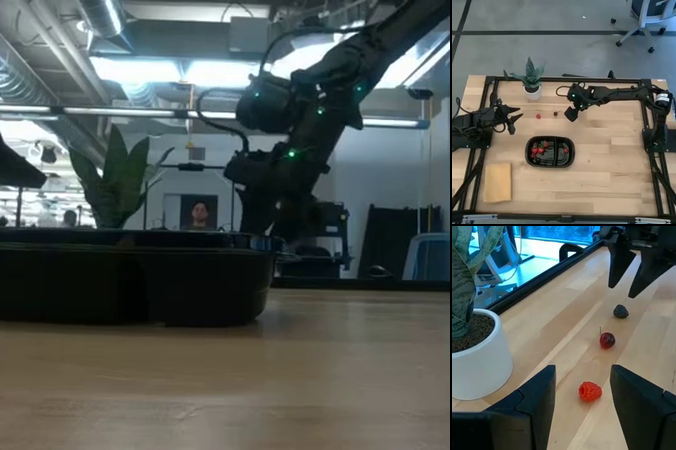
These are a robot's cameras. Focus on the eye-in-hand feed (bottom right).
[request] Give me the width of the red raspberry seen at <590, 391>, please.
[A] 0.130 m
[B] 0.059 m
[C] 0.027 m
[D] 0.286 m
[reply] [C]
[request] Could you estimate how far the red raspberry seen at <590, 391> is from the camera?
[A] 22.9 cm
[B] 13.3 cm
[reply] [A]
